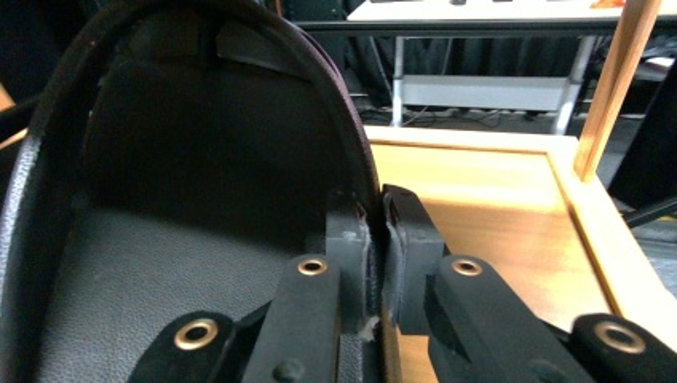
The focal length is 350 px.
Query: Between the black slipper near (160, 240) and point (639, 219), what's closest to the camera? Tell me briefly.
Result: The black slipper near (160, 240), I think.
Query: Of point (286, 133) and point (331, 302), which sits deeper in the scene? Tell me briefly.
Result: Point (286, 133) lies farther out.
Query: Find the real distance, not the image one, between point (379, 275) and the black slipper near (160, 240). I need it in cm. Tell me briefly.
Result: Around 9.3 centimetres.
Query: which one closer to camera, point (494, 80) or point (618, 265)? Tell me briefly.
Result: Point (618, 265) is nearer.
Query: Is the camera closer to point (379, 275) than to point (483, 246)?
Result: Yes.
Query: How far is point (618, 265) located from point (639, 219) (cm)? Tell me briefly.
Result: Straight line: 134.4 centimetres.
